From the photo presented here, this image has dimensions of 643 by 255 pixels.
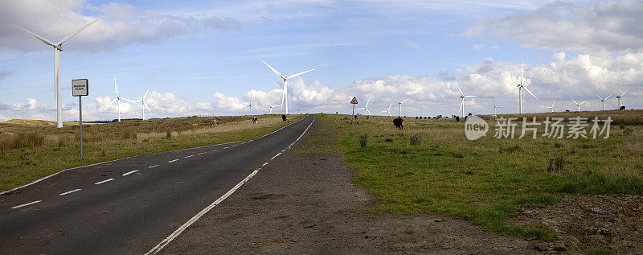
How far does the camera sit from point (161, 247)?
289 inches

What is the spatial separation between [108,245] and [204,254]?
1915 mm

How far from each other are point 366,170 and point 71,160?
15.3m

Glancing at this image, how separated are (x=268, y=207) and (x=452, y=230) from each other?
447 cm

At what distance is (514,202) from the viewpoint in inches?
396

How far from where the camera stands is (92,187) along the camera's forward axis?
1394 centimetres

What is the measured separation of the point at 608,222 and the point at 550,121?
184 feet

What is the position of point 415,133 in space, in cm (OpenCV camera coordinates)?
(801, 55, 3684)

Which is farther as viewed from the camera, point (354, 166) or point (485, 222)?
point (354, 166)

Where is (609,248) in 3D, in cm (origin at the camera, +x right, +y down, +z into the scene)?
(445, 188, 671)

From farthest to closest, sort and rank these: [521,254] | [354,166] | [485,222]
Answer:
[354,166] → [485,222] → [521,254]

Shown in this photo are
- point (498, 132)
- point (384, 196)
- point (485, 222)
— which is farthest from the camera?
point (498, 132)

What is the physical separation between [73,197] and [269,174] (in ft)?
21.3

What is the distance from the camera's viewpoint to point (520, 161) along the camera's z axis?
58.4 ft

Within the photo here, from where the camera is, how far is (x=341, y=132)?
44.9 meters

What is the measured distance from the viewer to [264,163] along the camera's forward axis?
64.8 feet

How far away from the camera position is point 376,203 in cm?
1071

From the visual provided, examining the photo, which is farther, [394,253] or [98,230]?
[98,230]

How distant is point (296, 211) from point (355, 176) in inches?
227

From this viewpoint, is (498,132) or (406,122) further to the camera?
(406,122)

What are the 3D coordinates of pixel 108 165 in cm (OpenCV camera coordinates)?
(-988, 176, 2019)

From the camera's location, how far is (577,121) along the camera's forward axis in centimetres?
5047

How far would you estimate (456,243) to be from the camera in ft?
24.1
